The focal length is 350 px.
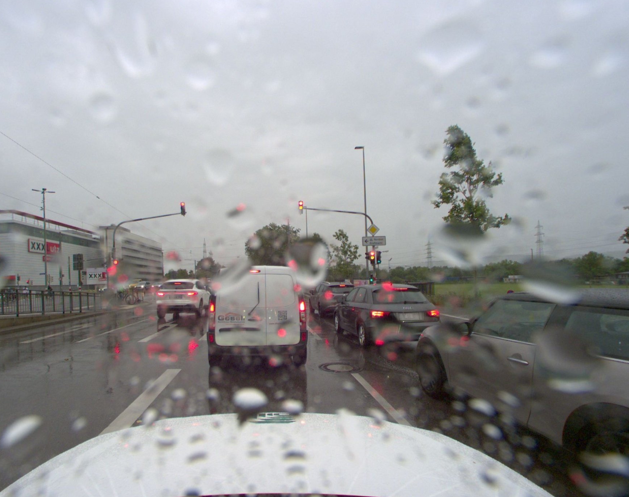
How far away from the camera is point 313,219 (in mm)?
24168

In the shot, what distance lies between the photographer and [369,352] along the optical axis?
24.5ft

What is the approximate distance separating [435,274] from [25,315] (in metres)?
21.8

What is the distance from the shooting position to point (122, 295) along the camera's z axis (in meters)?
21.9

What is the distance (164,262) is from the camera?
13.6 meters

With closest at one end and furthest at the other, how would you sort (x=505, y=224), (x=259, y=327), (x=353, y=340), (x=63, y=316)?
(x=259, y=327) < (x=353, y=340) < (x=63, y=316) < (x=505, y=224)

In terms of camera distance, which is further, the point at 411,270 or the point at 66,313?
the point at 411,270

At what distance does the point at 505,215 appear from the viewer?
16.8 metres

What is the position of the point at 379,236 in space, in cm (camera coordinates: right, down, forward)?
(406, -71, 2411)

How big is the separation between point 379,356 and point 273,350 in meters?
2.72

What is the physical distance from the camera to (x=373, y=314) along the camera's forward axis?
7.69m

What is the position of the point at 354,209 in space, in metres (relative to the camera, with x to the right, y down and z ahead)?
(2.43, -2.44, 24.07)

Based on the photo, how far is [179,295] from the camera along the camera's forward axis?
1355 centimetres

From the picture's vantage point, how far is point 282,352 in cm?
566

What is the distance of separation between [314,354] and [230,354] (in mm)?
1382

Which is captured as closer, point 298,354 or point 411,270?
point 298,354

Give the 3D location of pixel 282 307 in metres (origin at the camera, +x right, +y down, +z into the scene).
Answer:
(-0.56, 0.98, 5.84)

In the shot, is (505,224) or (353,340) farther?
(505,224)

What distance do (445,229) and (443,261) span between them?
1910mm

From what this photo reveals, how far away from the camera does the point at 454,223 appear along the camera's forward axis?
60.7 feet

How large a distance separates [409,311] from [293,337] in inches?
116

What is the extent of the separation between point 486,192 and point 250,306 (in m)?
16.6

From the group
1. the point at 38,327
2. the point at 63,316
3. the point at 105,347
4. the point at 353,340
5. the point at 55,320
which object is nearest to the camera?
the point at 353,340
